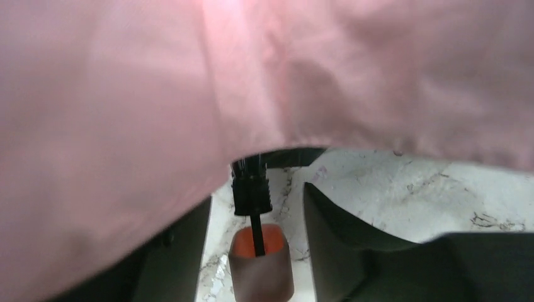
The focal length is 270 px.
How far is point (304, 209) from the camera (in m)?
0.14
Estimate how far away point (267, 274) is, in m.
0.12
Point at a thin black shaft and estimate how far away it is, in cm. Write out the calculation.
Position in the image: (254, 218)
Edges: (254, 215), (260, 255)
Size in pixels = √((260 − 254)² + (255 − 215)²) = 40 px
Actual size ≈ 1.9 cm
Depth = focal length × actual size / size in pixels = 270 × 1.9 / 40 = 12.8 cm
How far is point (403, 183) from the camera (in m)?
0.17
